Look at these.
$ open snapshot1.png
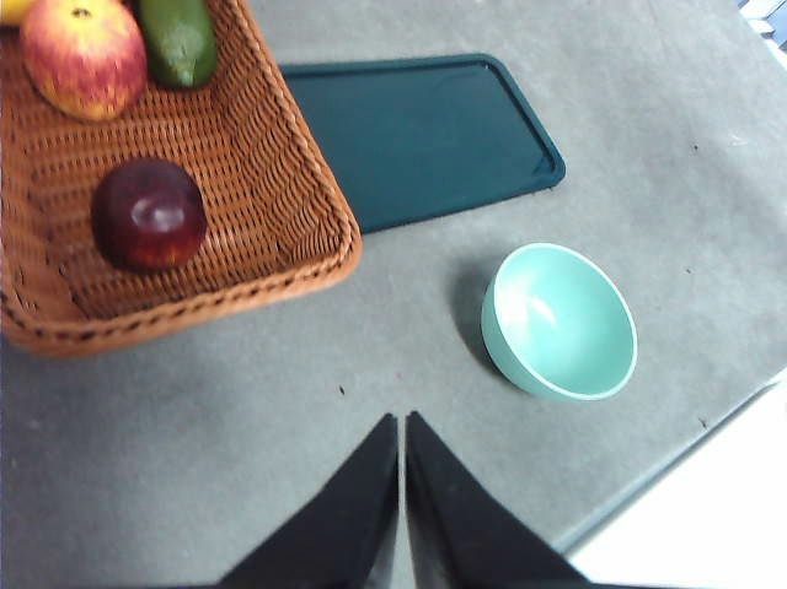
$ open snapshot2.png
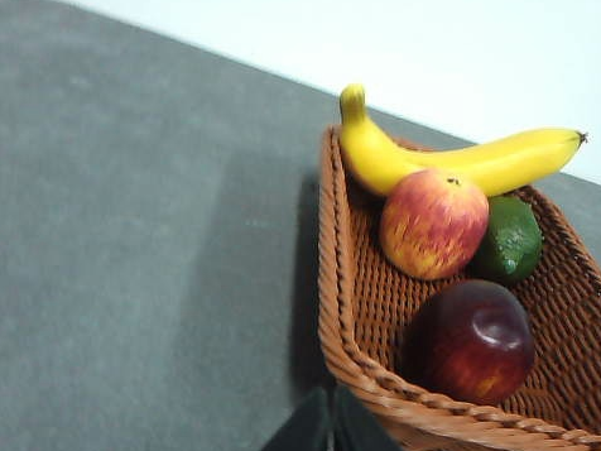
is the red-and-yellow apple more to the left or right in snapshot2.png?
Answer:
Right.
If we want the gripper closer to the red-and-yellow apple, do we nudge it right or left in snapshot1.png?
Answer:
Left.
